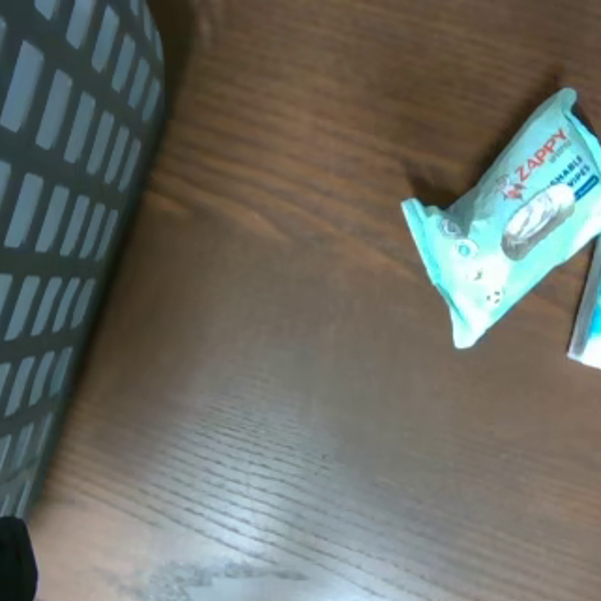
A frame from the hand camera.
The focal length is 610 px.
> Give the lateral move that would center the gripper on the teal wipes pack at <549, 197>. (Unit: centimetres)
right by 11.2 cm
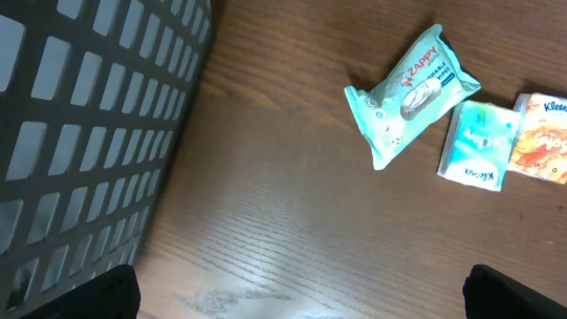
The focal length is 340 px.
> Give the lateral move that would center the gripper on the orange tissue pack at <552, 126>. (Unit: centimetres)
right by 22.4 cm
